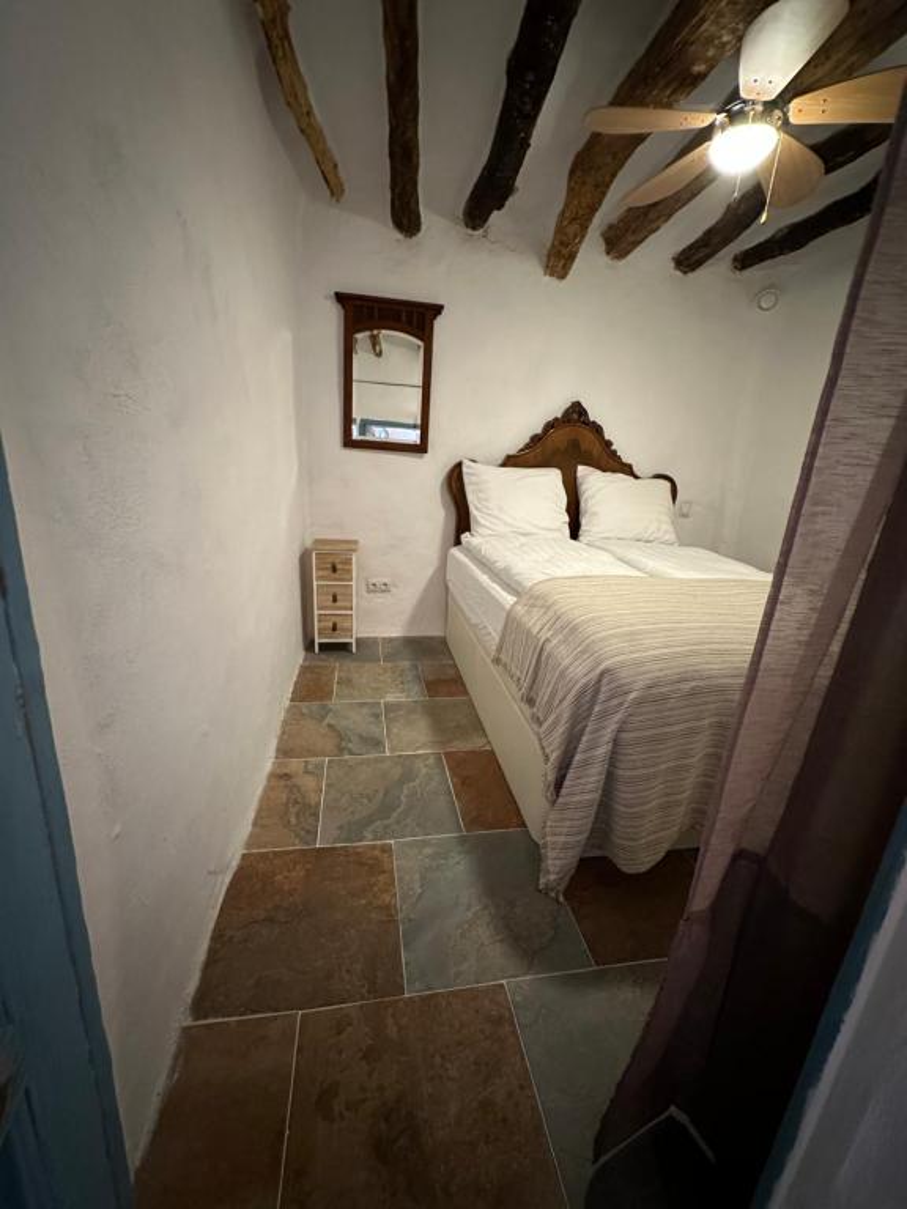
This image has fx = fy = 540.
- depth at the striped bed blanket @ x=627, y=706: 174 centimeters.
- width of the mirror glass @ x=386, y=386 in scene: 43 centimeters.
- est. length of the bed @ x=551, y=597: 190 centimeters.
